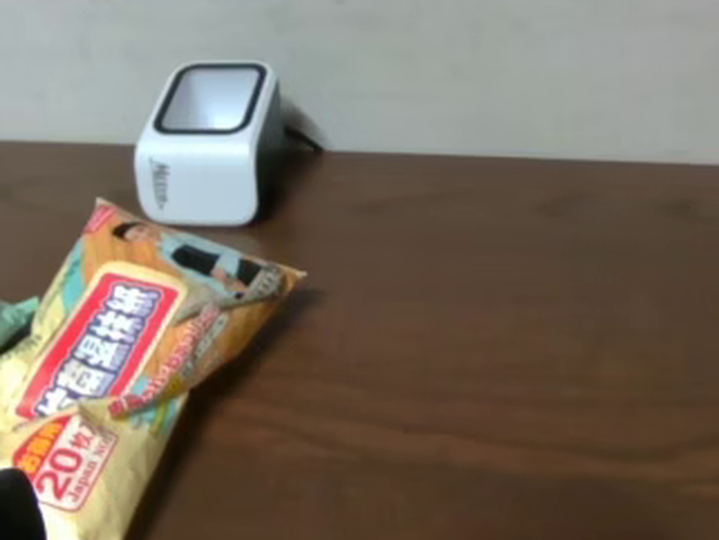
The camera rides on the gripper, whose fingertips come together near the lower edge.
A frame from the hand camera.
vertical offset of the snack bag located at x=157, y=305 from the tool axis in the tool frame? Move the gripper 9.0 cm down.
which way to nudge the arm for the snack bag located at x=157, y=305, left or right Left, no doubt.
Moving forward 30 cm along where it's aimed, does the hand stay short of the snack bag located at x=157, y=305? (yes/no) no
